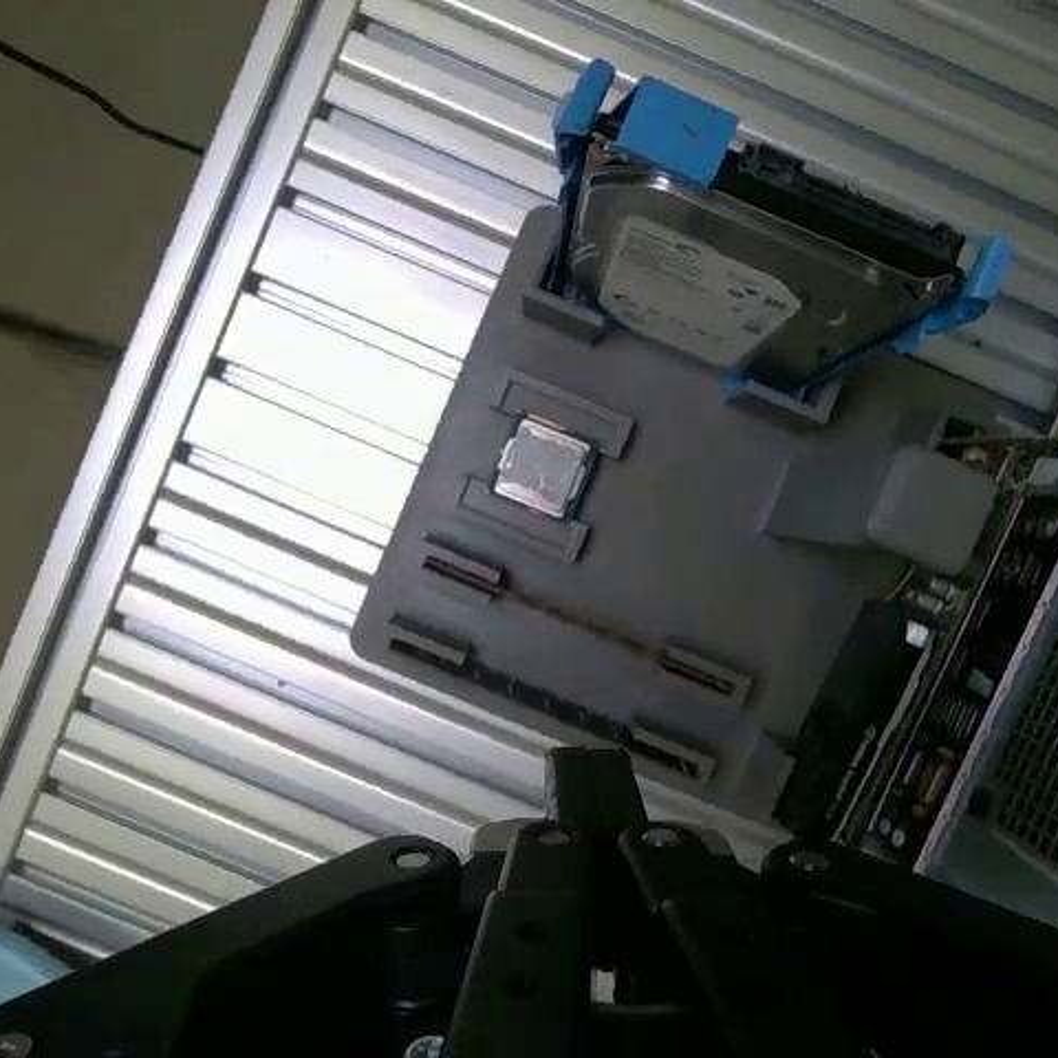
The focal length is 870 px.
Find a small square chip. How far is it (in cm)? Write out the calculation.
Position in the image: (541, 472)
Edge pixels: (504, 451), (583, 484)
Span in the image = √((583 - 504)² + (484 - 451)²) = 86 px
True span ≈ 3.5 cm
Depth = focal length × true span / span in the image = 870 × 3.5 / 86 = 35.4 cm
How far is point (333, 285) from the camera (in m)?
0.370
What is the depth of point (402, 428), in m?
0.373
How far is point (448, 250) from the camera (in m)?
0.369
